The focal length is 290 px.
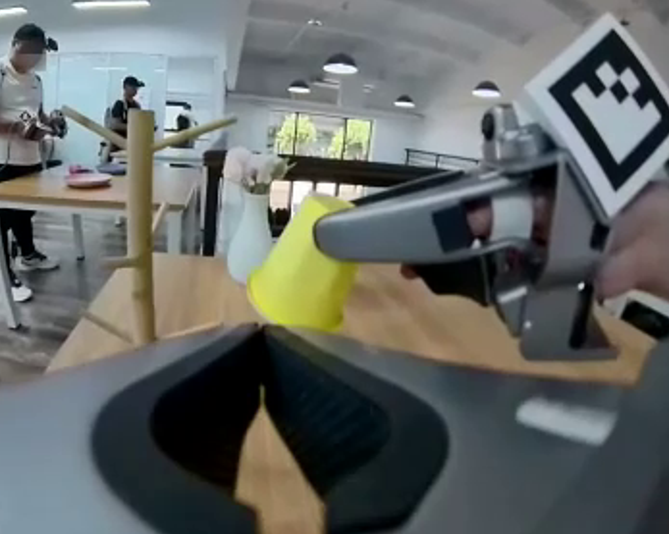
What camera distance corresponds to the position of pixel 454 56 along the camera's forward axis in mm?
5391

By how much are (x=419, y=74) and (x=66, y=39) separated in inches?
289.80

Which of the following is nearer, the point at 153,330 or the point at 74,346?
the point at 153,330

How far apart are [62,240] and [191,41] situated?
398.3cm

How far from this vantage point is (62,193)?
86.2cm

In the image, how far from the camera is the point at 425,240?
0.460 ft

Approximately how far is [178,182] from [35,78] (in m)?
1.143

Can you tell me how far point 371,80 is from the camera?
5477 mm

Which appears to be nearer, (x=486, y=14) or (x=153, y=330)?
(x=153, y=330)

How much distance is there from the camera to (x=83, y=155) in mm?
3572

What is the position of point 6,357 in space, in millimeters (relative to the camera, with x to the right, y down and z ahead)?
(-1424, 564, 855)

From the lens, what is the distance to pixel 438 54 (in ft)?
17.691

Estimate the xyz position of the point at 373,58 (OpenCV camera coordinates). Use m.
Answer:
(1.047, -4.260, 5.228)

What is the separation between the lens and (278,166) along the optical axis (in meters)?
0.544

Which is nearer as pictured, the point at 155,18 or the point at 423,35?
the point at 155,18

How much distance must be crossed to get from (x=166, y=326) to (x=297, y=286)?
37.7cm

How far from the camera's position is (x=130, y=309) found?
0.450 metres
